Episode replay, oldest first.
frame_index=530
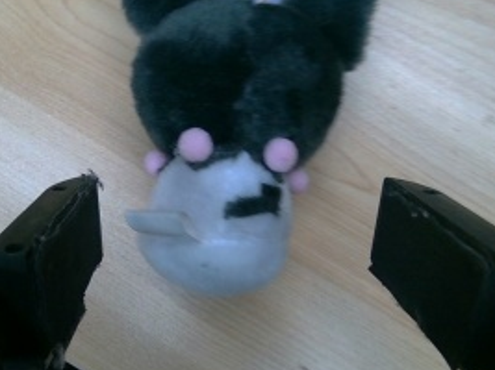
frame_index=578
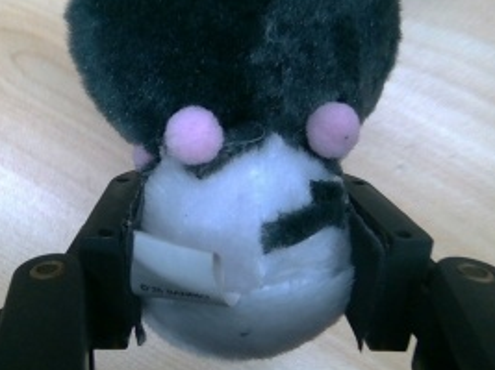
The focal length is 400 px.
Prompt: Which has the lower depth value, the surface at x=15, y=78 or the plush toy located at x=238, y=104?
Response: plush toy located at x=238, y=104

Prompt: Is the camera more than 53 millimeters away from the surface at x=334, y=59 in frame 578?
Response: Yep.

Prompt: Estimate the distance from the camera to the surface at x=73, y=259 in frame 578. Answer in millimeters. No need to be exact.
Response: 71

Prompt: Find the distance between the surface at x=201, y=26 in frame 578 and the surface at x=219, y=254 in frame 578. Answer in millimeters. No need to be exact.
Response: 40

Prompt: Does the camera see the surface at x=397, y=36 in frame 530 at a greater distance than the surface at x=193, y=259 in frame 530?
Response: Yep.

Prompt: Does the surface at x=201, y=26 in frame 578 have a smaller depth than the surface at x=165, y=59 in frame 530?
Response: Yep.

